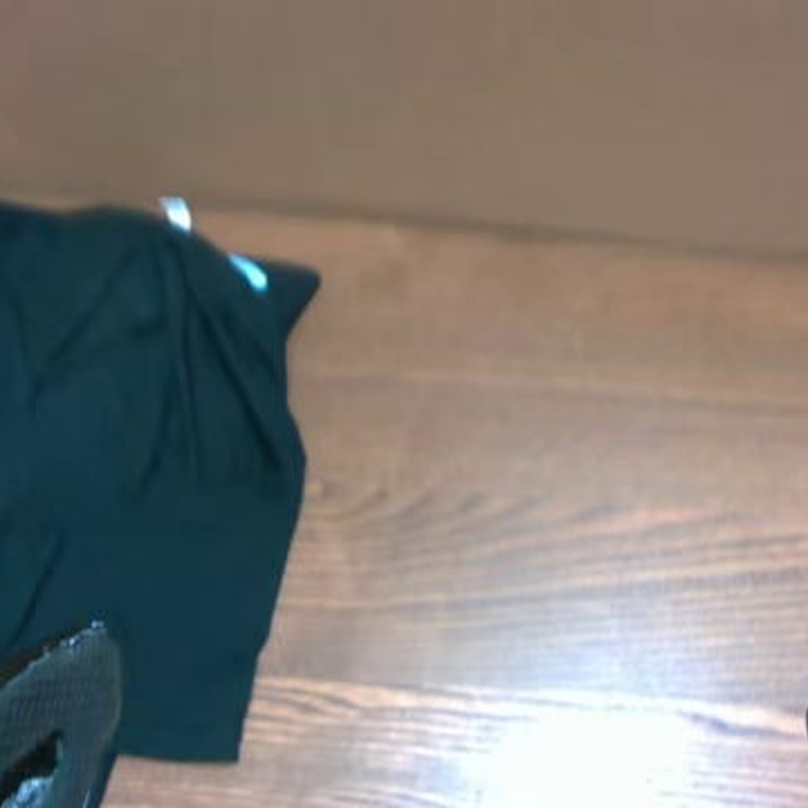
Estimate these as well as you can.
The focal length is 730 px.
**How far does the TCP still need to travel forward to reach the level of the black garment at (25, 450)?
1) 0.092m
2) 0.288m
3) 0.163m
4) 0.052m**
2

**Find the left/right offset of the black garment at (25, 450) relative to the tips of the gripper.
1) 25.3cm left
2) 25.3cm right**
1

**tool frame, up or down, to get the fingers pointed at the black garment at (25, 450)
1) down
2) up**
1

